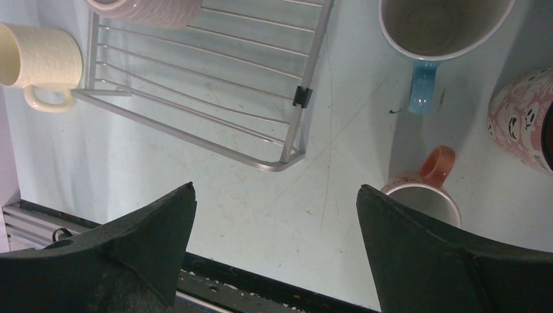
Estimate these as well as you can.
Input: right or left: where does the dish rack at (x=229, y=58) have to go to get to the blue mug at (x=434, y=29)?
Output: right
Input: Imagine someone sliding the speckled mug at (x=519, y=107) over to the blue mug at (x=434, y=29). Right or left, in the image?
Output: left
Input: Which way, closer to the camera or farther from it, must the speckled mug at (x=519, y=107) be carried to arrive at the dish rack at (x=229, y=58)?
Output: farther
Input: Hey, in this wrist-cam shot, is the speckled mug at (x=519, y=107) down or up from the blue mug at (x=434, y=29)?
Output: down
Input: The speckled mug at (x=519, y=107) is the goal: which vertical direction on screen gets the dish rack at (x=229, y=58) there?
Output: down
